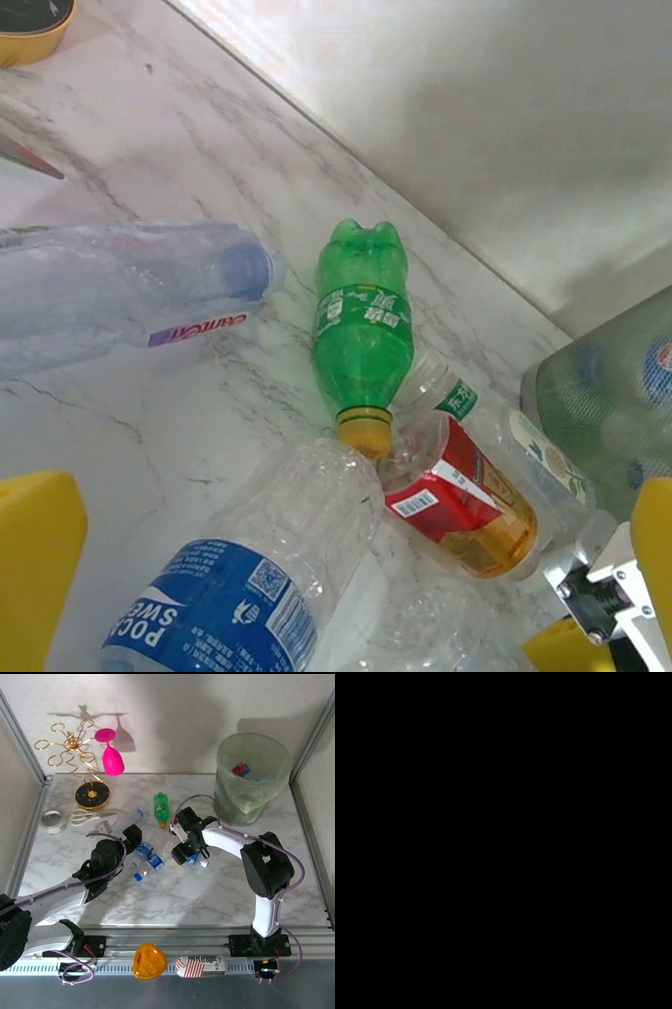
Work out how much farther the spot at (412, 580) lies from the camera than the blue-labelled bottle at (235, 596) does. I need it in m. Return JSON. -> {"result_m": 0.136}
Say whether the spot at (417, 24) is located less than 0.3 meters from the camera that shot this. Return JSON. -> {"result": false}
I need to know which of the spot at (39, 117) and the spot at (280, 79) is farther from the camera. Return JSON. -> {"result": "spot at (280, 79)"}
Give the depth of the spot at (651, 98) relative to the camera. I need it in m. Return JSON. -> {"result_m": 0.462}
